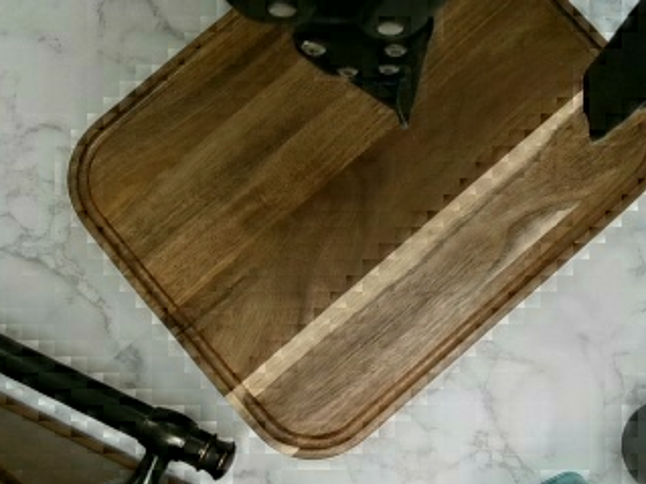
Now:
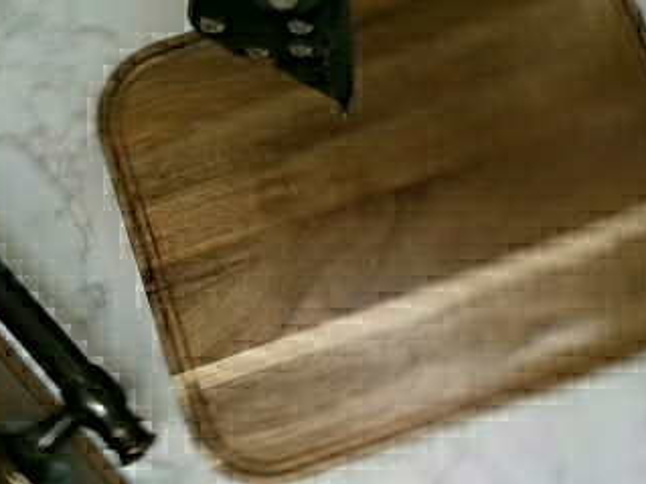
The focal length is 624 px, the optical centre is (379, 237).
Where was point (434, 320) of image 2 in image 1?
[427, 261]
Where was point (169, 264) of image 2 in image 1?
[183, 304]
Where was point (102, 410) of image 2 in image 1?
[179, 441]
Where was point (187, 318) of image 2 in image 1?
[218, 343]
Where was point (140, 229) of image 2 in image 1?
[147, 284]
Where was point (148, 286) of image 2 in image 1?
[174, 330]
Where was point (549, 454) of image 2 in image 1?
[566, 334]
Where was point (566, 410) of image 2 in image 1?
[565, 292]
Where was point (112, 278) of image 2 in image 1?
[140, 337]
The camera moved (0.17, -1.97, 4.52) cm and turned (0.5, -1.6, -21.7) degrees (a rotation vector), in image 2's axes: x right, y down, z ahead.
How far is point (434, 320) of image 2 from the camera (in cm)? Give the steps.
Same point in image 1: (427, 261)
Lens distortion: small
Corrected for the turn = (427, 261) rotated by (-0.5, 1.6, 21.7) degrees = (431, 286)
Shift in y = 286 - 320 = -34 px
Pixels from centre = 286 - 237 = 49 px
Depth = (focal length * move down - pixels from centre * move ahead) / shift = (624 * (-1.97) - 49 * 4.52) / (-34) = (-1229.28 - 221.48) / (-34) = -1450.76 / (-34) = 42.7 cm
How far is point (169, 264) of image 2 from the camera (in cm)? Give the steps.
Same point in image 1: (183, 304)
Lens distortion: small
Corrected for the turn = (183, 304) rotated by (-0.5, 1.6, 21.7) degrees = (190, 235)
Shift in y = 235 - 264 = -29 px
Pixels from centre = 235 - 237 = -2 px
Depth = (focal length * move down - pixels from centre * move ahead) / shift = (624 * (-1.97) - (-2) * 4.52) / (-29) = (-1229.28 - (-9.04)) / (-29) = -1220.24 / (-29) = 42.1 cm
